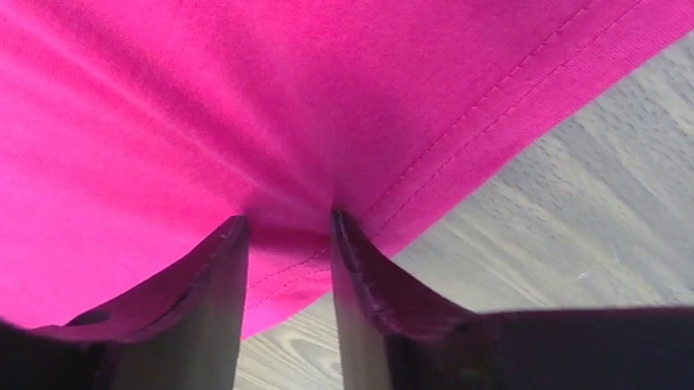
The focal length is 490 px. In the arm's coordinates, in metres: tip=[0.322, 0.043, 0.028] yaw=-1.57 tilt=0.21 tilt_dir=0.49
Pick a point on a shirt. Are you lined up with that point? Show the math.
Shirt: pixel (218, 23)
Going straight down, the gripper lands at: (288, 219)
Offset right in the image: about -0.014 m
Offset up in the image: about 0.063 m
Image right, in the arm's axes = (cos(yaw), sin(yaw)) = (cos(-1.57), sin(-1.57)) = (0.001, -1.000)
Image up, in the arm's axes = (-sin(yaw), cos(yaw)) = (1.000, 0.001)
Move = offset right * image right + offset up * image up = -0.014 * (0.001, -1.000) + 0.063 * (1.000, 0.001) = (0.063, 0.014) m
Goal = tip + move = (0.322, 0.043) + (0.063, 0.014) = (0.385, 0.057) m
Distance to move = sqrt(0.063^2 + 0.014^2) = 0.065 m
Lined up (within 0.02 m)? 0.065 >= 0.02, so no
